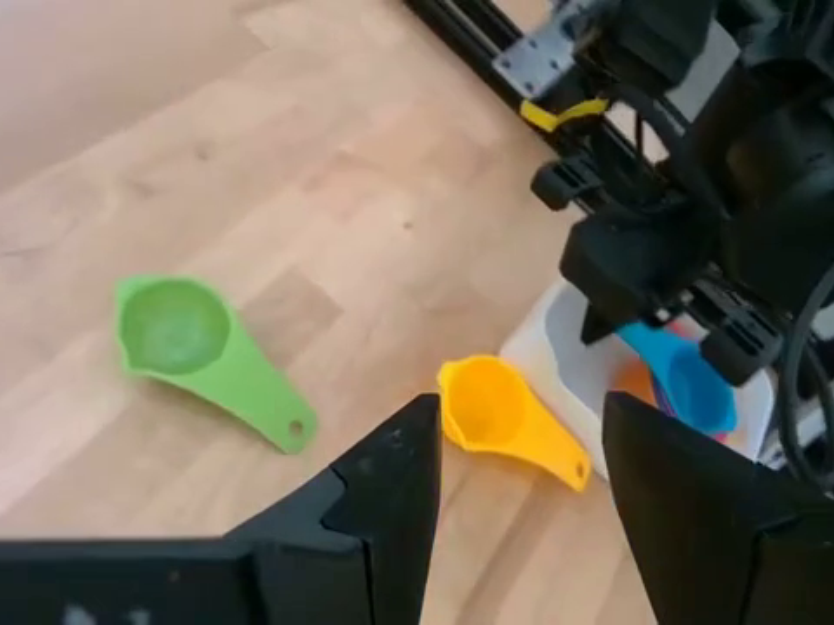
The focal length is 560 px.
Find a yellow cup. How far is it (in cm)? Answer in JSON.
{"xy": [497, 419], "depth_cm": 39.5}
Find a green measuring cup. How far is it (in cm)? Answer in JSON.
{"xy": [188, 346], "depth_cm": 33.2}
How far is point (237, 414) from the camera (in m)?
0.326
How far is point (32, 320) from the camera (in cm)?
31.2
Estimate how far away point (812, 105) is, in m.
0.232
